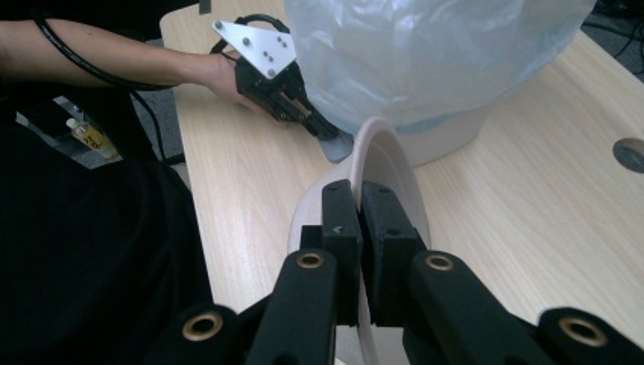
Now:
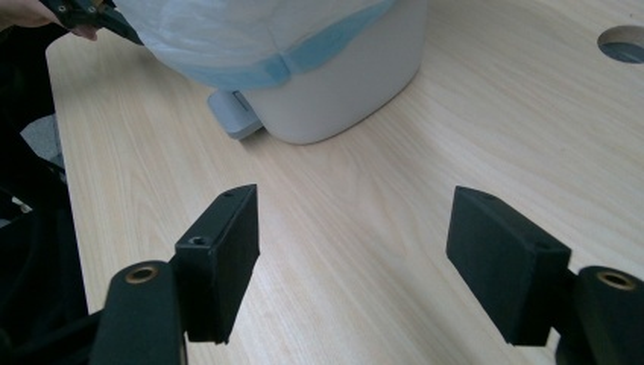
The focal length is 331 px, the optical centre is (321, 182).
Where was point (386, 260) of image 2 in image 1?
hidden
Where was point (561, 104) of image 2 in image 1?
[573, 189]
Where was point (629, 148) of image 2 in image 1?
[609, 235]
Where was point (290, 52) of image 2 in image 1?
[406, 125]
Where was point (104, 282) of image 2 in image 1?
[216, 237]
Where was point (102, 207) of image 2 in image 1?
[214, 178]
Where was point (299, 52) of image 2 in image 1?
[411, 125]
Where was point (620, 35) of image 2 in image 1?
[633, 144]
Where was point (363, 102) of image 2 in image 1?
[432, 152]
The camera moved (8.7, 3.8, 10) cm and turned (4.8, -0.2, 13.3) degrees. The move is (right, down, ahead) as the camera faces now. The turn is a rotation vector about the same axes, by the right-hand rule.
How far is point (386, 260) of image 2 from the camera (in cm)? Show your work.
In image 1: hidden, so can't triangulate
Depth by eye ≈ 24.1 cm
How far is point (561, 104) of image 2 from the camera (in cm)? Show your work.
In image 1: (573, 189)
Lens distortion: small
Corrected for the turn = (573, 189) rotated by (-4.8, 0.2, -13.3) degrees = (572, 158)
Parallax in y = 158 - 104 = 54 px
Pixels from centre = 158 - 182 = -24 px
Depth = (focal length × move down - pixels from centre × move ahead) / parallax = (331 × 3.8 - (-24) × 10) / 54 = (1257.8 - (-240)) / 54 = 1497.8 / 54 = 27.7 cm
